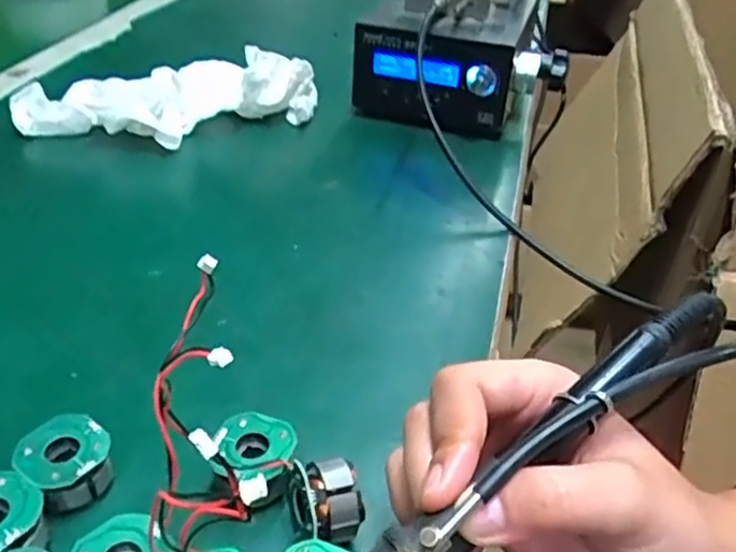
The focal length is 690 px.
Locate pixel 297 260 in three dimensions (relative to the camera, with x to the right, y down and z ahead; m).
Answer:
(-0.040, -0.009, 0.388)

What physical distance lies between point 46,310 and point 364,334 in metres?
0.159

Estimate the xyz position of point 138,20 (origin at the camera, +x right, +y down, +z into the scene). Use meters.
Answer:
(-0.228, -0.253, 0.686)

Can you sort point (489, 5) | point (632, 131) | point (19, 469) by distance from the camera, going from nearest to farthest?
point (19, 469) < point (489, 5) < point (632, 131)

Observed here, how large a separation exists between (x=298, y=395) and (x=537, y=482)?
0.147 m

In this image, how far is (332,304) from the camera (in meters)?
0.358

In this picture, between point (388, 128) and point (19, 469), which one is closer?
point (19, 469)

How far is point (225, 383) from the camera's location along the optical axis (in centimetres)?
31.3

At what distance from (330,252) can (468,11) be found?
0.249 m

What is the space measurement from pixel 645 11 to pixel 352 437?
66.7 cm

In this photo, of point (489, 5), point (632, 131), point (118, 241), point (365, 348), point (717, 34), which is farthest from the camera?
point (717, 34)

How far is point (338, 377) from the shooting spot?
320mm

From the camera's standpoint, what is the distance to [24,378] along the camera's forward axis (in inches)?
12.10

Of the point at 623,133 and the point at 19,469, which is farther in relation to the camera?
the point at 623,133

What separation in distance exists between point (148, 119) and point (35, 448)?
0.909 feet

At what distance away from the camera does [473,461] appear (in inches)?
7.87

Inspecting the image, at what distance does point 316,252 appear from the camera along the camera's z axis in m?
0.393

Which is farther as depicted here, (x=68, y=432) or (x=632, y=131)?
(x=632, y=131)

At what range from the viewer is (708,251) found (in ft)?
1.665

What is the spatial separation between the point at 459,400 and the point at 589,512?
0.047m

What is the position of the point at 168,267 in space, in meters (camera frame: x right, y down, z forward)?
(-0.107, -0.004, 0.371)

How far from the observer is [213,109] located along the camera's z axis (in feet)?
1.654

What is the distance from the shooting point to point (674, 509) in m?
0.198
